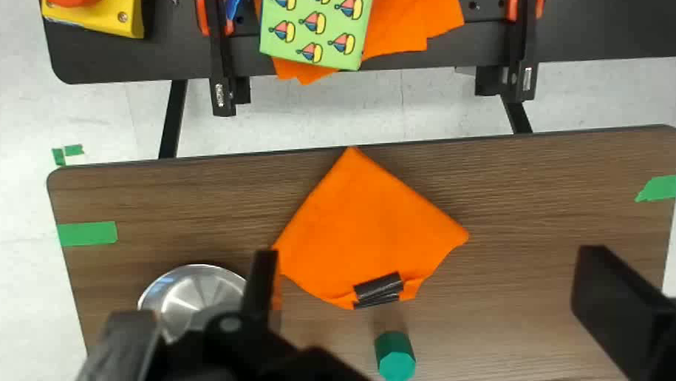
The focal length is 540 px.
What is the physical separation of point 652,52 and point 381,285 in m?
0.34

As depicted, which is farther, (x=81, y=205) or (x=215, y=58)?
(x=81, y=205)

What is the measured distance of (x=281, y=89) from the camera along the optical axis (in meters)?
1.17

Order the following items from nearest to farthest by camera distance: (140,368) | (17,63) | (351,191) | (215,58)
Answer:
(140,368) → (215,58) → (351,191) → (17,63)

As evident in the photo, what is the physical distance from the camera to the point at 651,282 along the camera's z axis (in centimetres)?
58.5

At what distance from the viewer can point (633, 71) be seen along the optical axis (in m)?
1.18

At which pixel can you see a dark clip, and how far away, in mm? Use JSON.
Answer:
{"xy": [379, 289], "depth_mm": 560}

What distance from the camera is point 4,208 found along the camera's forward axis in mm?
1248

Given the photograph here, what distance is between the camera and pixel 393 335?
0.59 metres

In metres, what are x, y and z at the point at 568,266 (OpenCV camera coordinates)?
(0.247, 0.082, 0.580)

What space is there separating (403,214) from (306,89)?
679 millimetres

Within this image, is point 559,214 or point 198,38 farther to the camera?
point 559,214

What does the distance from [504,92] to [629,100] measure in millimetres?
840

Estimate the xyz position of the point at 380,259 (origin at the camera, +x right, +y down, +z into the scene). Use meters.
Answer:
(0.045, 0.072, 0.563)

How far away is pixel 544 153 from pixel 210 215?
13.49 inches

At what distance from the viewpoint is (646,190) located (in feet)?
1.82

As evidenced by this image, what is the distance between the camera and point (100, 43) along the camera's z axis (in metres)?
0.49

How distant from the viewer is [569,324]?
601 mm
